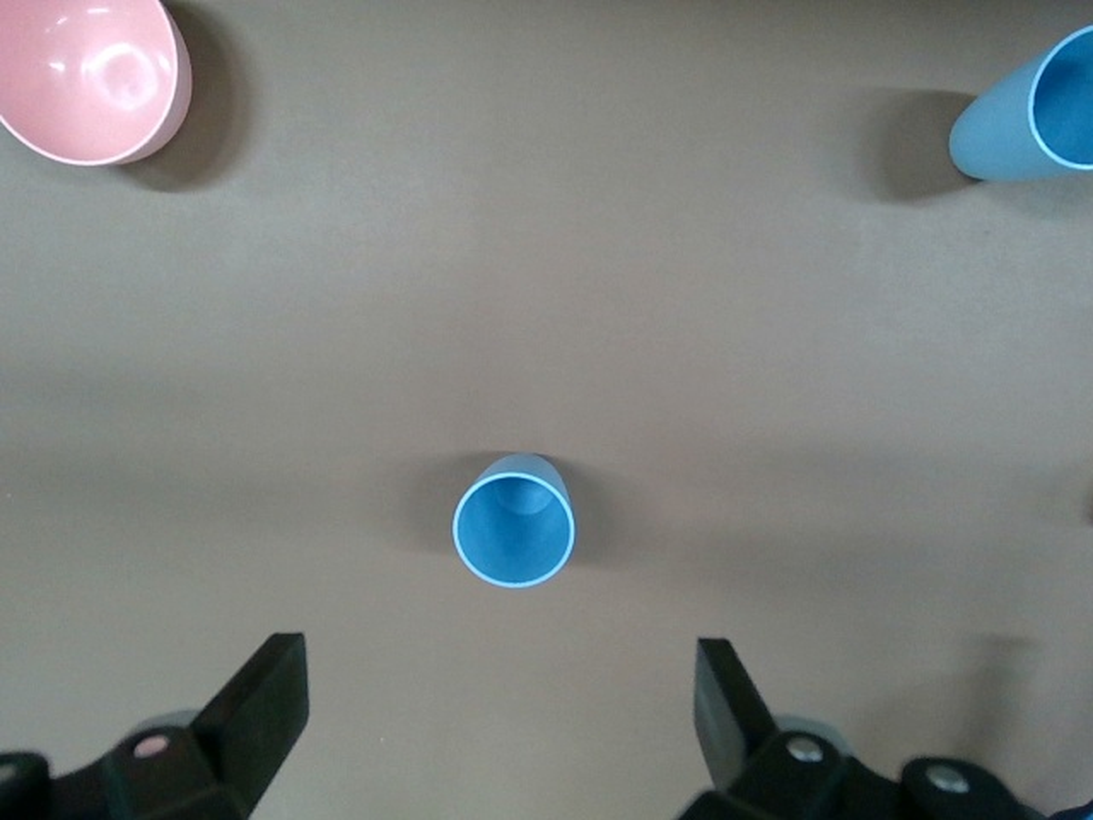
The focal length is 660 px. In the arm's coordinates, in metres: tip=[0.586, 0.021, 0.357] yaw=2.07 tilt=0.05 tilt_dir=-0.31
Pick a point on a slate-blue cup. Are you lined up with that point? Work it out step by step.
Slate-blue cup: pixel (1027, 128)
Where the gripper would land: (548, 420)
Gap right in the picture: about 0.285 m
Gap up in the picture: about 0.188 m
Picture right, in the arm's axes = (cos(yaw), sin(yaw)) = (cos(2.07), sin(2.07)) = (-0.479, 0.878)
Picture up, in the arm's axes = (-sin(yaw), cos(yaw)) = (-0.878, -0.479)
Move = gap right * picture right + gap up * picture up = 0.285 * (-0.479, 0.878) + 0.188 * (-0.878, -0.479) = (-0.302, 0.160) m
Goal = tip + move = (0.586, 0.021) + (-0.302, 0.160) = (0.284, 0.181) m
Length of the move = sqrt((-0.302)^2 + 0.160^2) = 0.342 m
Lined up (within 0.02 m)? 0.342 >= 0.02, so no
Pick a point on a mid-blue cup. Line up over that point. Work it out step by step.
Mid-blue cup: pixel (514, 528)
Where the gripper would land: (548, 420)
Gap right in the picture: about -0.026 m
Gap up in the picture: about -0.081 m
Picture right, in the arm's axes = (cos(yaw), sin(yaw)) = (cos(2.07), sin(2.07)) = (-0.479, 0.878)
Picture up, in the arm's axes = (-sin(yaw), cos(yaw)) = (-0.878, -0.479)
Move = gap right * picture right + gap up * picture up = -0.026 * (-0.479, 0.878) + (-0.081) * (-0.878, -0.479) = (0.084, 0.016) m
Goal = tip + move = (0.586, 0.021) + (0.084, 0.016) = (0.670, 0.037) m
Length of the move = sqrt(0.084^2 + 0.016^2) = 0.086 m
Already lined up (within 0.02 m)? 0.086 >= 0.02, so no
